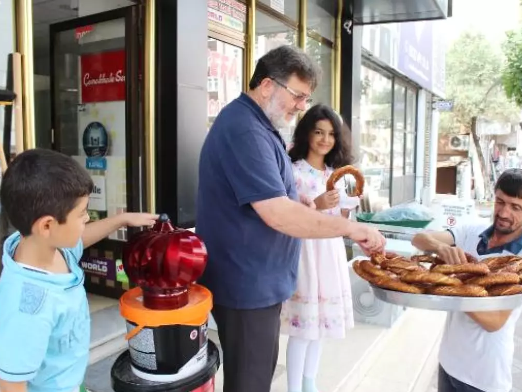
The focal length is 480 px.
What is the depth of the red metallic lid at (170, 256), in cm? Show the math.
Endpoints: (164, 214), (164, 309)
Physical span: about 31.4 cm
Span in the image = 309 - 214 = 95 px
Depth = focal length * physical span / span in the image = 480 * 31.4 / 95 = 158.7 cm
